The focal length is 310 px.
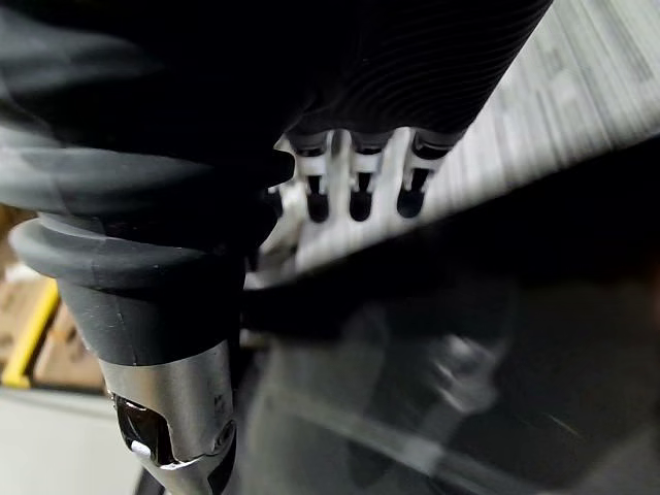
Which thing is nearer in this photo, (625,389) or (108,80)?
(108,80)

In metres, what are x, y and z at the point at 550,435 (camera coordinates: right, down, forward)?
(0.082, 0.063, 0.110)

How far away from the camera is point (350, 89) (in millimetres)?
66

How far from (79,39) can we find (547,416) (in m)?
0.158

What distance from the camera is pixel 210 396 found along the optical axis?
0.068m

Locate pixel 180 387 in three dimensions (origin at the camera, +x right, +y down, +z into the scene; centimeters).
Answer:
(-2.9, 2.6, 6.4)

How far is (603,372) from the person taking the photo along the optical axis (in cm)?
10.5

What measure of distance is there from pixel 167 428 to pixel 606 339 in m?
0.139

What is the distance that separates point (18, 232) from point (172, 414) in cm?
4.4

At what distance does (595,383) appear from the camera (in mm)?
106

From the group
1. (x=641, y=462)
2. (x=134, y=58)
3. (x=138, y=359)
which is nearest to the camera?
(x=134, y=58)

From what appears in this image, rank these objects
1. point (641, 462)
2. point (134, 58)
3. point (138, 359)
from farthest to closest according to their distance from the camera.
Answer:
point (641, 462), point (138, 359), point (134, 58)

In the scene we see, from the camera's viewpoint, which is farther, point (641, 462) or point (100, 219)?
point (641, 462)

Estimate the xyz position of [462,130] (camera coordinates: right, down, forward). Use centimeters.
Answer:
(4.0, -3.7, 8.9)

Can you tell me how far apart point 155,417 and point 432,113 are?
0.309 ft

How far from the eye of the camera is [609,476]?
0.311 feet

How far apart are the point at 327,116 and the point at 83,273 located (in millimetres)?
59

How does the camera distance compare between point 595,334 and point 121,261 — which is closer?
point 121,261

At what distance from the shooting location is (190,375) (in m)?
0.064

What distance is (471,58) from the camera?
0.062 m

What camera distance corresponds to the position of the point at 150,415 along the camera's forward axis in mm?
66

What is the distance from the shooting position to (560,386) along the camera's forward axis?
11.3 cm
